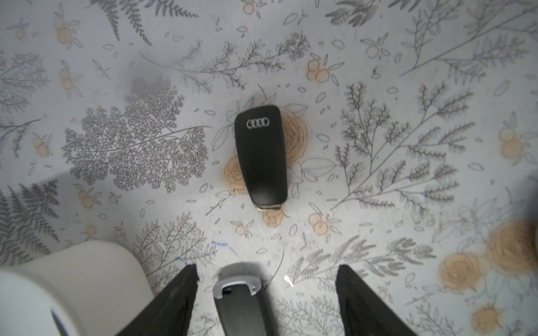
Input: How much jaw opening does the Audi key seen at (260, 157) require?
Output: About 3.3 centimeters, judging by the image.
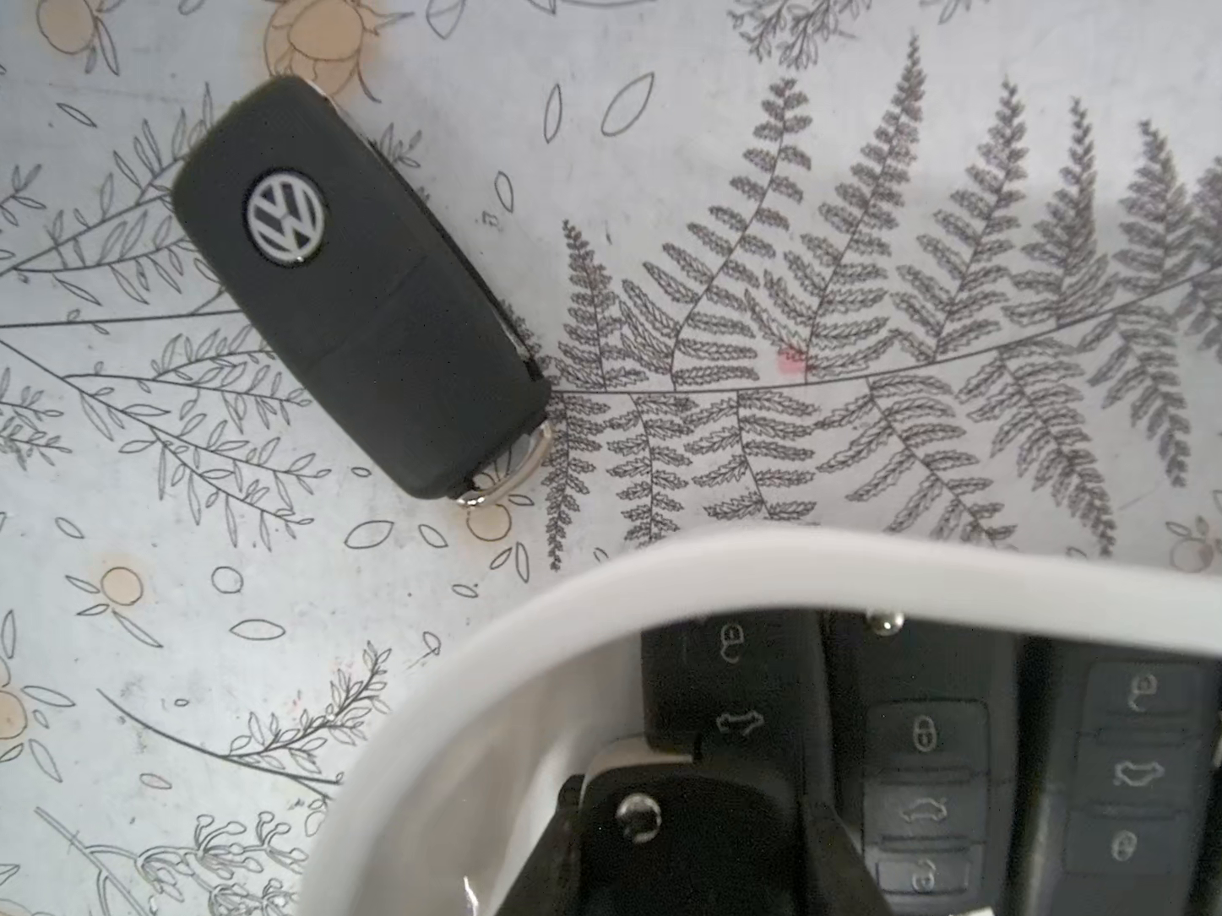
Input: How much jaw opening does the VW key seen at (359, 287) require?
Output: About 3.4 centimeters, judging by the image.
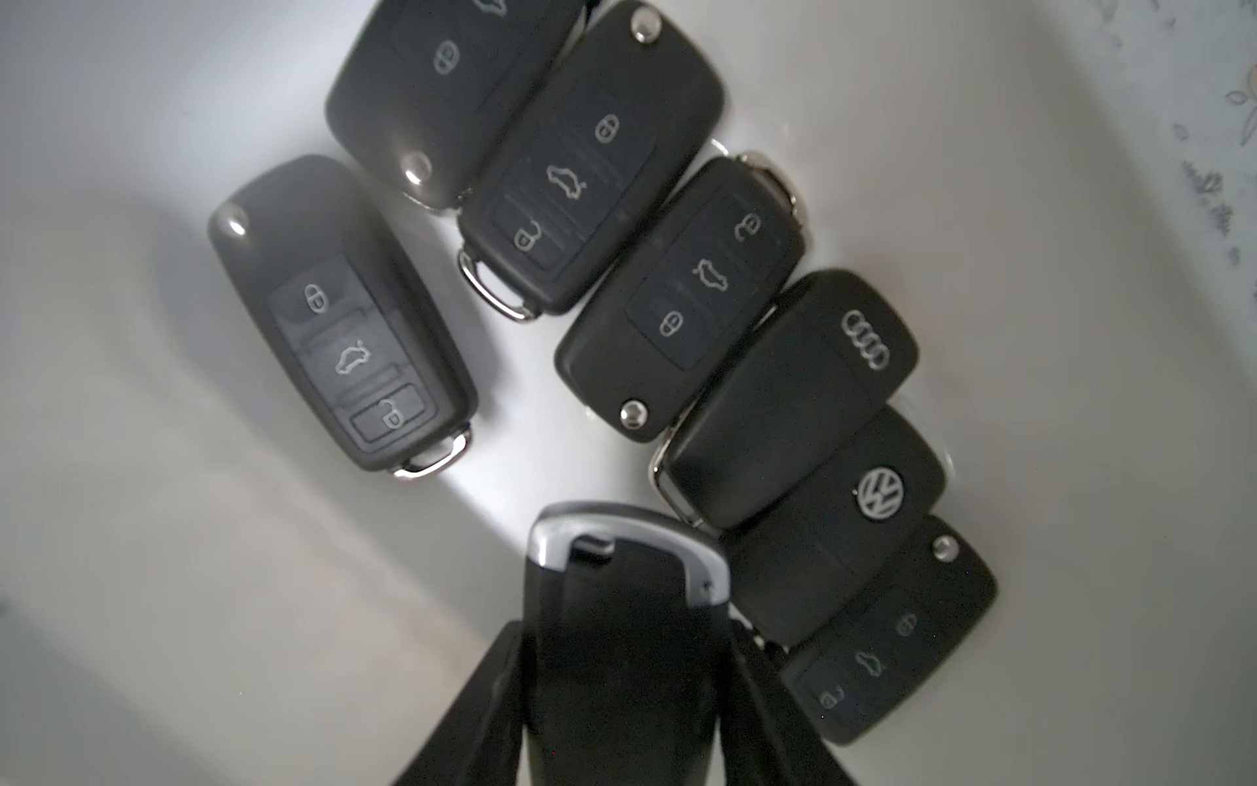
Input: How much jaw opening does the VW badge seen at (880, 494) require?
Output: About 1.3 centimeters, judging by the image.
